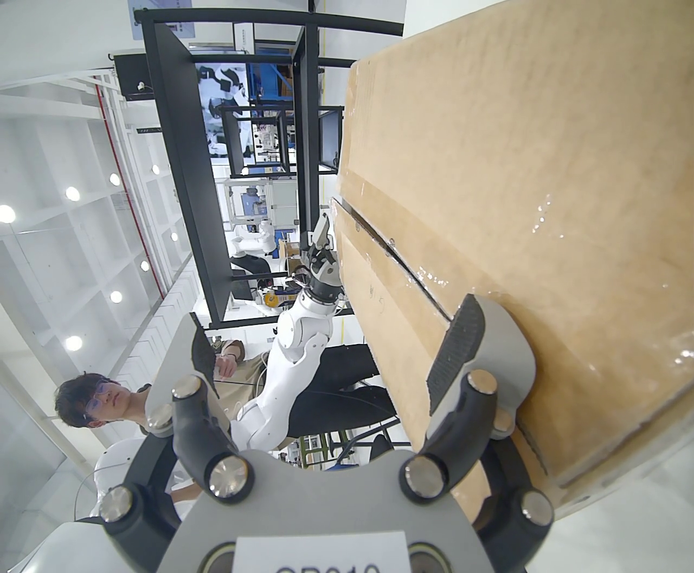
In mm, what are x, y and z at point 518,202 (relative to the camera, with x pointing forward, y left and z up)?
(81, -57, 24)

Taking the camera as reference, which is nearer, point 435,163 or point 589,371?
point 589,371

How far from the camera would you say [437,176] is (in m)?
0.123

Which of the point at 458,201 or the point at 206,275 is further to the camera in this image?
the point at 206,275

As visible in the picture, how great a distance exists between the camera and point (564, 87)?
6.3cm

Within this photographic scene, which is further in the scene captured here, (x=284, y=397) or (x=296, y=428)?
(x=296, y=428)

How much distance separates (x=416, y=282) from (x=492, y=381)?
0.084m

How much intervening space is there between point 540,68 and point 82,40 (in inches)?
142.64

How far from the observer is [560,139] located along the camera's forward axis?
0.066 metres

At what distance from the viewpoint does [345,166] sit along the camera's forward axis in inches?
10.57

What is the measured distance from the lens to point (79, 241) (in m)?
3.520

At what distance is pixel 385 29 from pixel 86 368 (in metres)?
4.963

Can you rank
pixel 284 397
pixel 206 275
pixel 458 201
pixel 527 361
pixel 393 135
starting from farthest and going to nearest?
pixel 206 275
pixel 284 397
pixel 393 135
pixel 458 201
pixel 527 361

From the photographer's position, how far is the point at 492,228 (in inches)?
3.64

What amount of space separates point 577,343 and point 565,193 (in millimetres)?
40

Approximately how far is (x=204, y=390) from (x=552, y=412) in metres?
0.102

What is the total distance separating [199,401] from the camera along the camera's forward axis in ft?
0.234

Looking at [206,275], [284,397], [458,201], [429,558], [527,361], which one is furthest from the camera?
[206,275]

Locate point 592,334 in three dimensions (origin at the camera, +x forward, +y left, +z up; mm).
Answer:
(61, -63, -14)

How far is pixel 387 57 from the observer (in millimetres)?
163

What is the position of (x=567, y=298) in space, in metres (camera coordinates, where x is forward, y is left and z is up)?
(0.068, -0.061, -0.005)

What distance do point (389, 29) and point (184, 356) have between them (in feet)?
2.570

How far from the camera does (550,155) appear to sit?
0.228 feet
